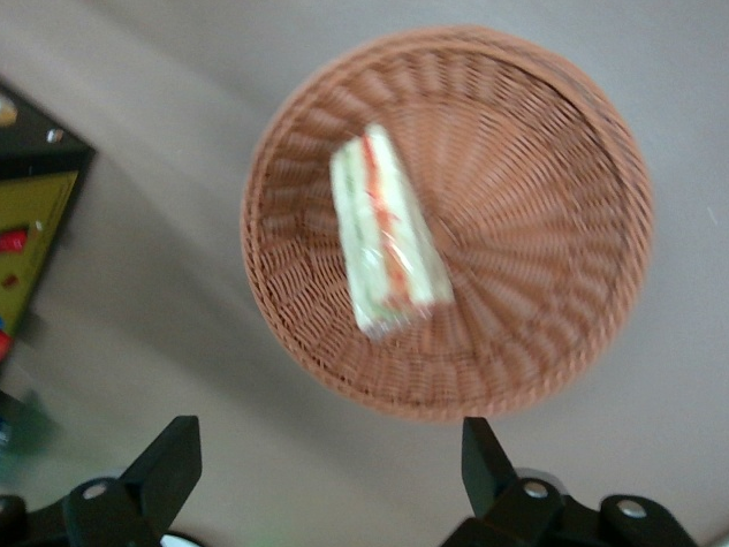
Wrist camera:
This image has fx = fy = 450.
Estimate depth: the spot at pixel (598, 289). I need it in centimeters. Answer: The spot at pixel (598, 289) sits about 32.8 cm away.
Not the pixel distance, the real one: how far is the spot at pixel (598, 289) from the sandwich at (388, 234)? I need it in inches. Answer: roughly 6.6 in
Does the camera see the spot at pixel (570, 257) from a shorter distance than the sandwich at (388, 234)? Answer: no
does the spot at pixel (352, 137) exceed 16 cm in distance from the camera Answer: yes
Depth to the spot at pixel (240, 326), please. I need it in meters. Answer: Its depth is about 0.436 m.
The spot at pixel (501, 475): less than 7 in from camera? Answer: yes
